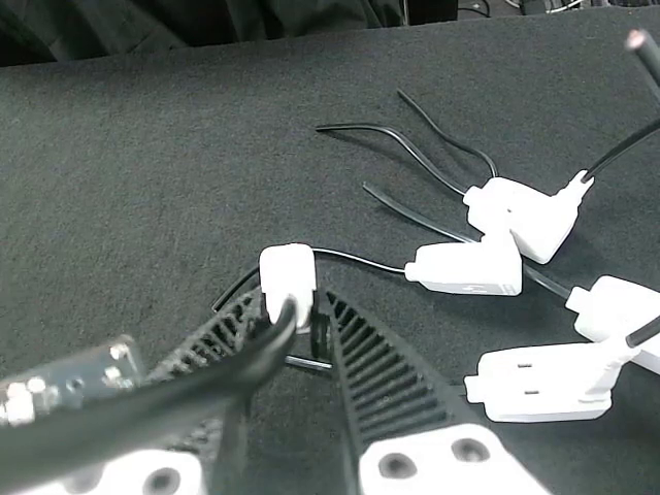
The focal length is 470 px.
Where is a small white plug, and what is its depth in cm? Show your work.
Location: (487, 267)
Opposite edges: (410, 262), (521, 262)
Size in the image = 521 - 410 = 111 px
Real size ≈ 5.5 cm
Distance = focal length * real size / size in the image = 470 * 5.5 / 111 = 23.3 cm
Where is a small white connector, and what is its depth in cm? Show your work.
Location: (541, 219)
Opposite edges: (493, 178), (574, 224)
Size in the image = sqrt((574 - 493)^2 + (224 - 178)^2) = 93 px
Real size ≈ 4.9 cm
Distance = focal length * real size / size in the image = 470 * 4.9 / 93 = 24.8 cm
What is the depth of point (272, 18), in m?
0.41
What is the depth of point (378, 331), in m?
0.11
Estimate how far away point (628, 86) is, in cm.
29.2
